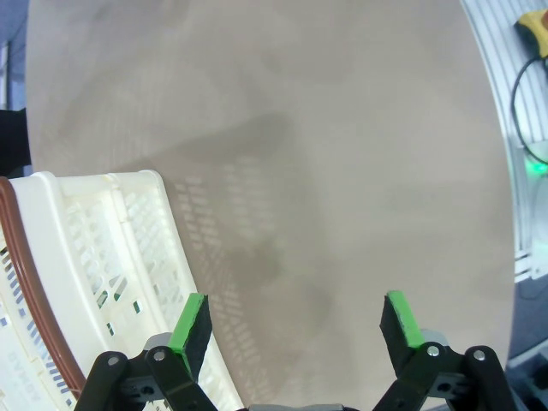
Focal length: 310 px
### I need the actual distance from point (258, 29) to point (505, 302), not the on-screen one. [mm] Roughly is fine.
435 mm

### Given point (505, 302) and point (7, 225), return the one closer to the camera.
point (7, 225)

### Report the depth value at point (401, 232). [mm] Roughly is fine.
305 mm

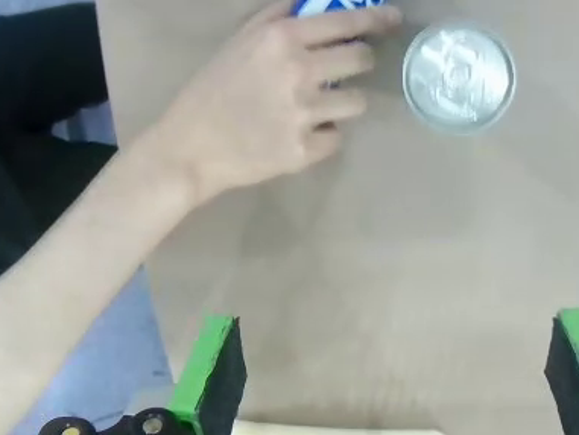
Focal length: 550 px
### I need the actual distance from point (132, 64) to point (12, 388), not the on-screen one. [mm] Roughly is fine.
262 mm

### Given point (540, 189) and point (132, 64), return the one closer to the camera.
point (540, 189)

### Report the depth value at point (354, 228). [mm] Roughly is fine.
408 mm

